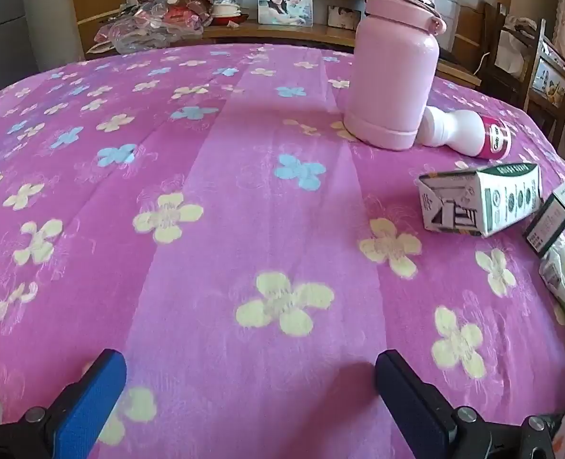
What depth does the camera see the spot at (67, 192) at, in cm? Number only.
17.2
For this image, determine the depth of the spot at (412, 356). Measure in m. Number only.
0.113
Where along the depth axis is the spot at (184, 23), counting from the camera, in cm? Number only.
94.1
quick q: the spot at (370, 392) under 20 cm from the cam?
Yes
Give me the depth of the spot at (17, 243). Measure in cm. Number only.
13.6
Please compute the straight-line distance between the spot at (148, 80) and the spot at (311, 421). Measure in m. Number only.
0.435
